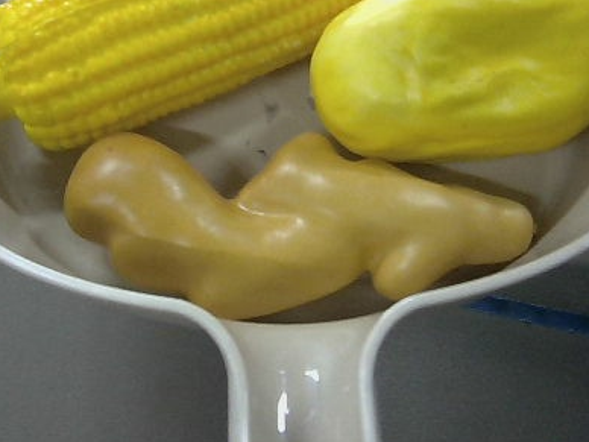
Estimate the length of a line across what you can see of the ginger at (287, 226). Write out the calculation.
True span ≈ 12.2 cm
Edge pixels: (72, 226), (532, 226)
Span in pixels = 532 - 72 = 460 px
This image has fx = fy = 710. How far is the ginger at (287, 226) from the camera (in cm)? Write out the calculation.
Depth = focal length · true span / span in pixels = 710 · 12.2 / 460 = 18.8 cm
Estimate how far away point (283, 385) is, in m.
0.144
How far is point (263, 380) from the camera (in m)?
0.144
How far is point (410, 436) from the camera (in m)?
0.293
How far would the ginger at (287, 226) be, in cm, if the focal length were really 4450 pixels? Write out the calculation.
Depth = focal length · true span / span in pixels = 4450 · 12.2 / 460 = 118.0 cm
